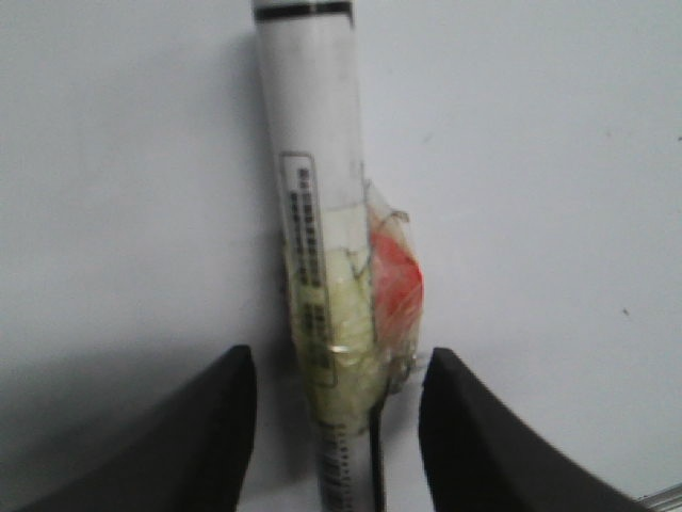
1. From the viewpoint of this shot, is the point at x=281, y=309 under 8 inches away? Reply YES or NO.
YES.
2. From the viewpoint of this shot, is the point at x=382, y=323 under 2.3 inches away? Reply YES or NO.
NO.
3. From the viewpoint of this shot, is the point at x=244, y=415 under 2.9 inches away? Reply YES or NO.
NO.
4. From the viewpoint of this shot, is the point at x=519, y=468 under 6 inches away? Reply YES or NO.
YES.
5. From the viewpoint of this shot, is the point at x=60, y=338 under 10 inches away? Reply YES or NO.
YES.
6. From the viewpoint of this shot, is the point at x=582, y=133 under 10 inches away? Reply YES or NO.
YES.
